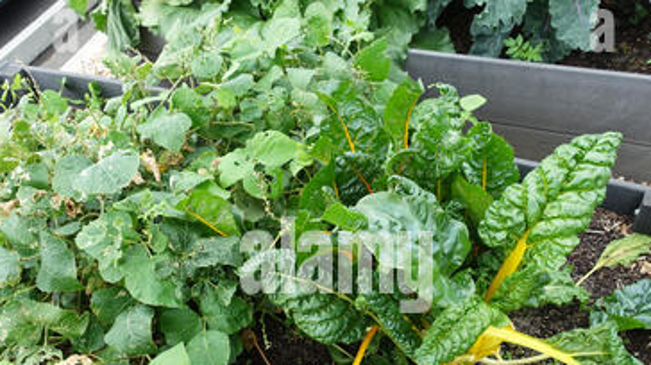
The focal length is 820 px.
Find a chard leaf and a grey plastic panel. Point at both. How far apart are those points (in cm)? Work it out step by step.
Chard leaf: pixel (549, 208), depth: about 118.3 cm
Grey plastic panel: pixel (567, 97), depth: about 179.8 cm
Gap in the image plane: about 36.0 cm
Depth gap = 179.8 - 118.3 = 61.5 cm
Total distance = sqrt(gap in the image plane^2 + depth gap^2) = sqrt(36.0^2 + 61.5^2) = 71.3 cm
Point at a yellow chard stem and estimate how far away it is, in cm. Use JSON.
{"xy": [557, 356], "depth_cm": 122.9}
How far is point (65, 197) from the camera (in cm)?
127.9
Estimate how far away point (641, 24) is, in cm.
201.5
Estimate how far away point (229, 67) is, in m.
1.54
